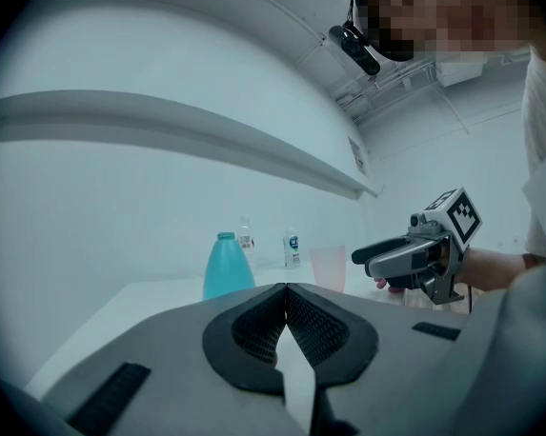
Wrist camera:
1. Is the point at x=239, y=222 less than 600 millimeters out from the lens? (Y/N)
N
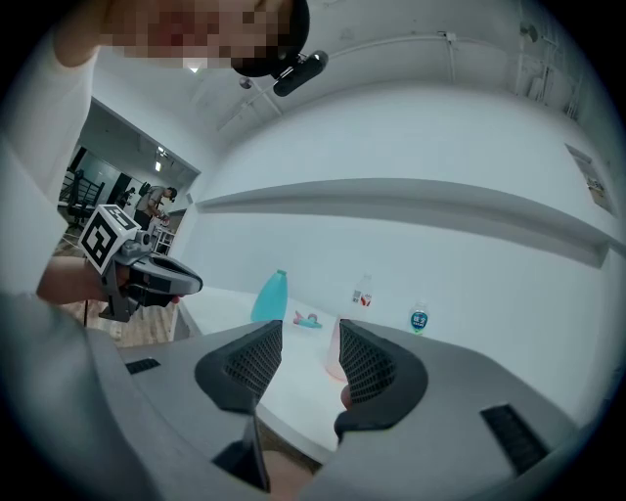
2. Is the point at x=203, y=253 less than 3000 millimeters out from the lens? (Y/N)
Y
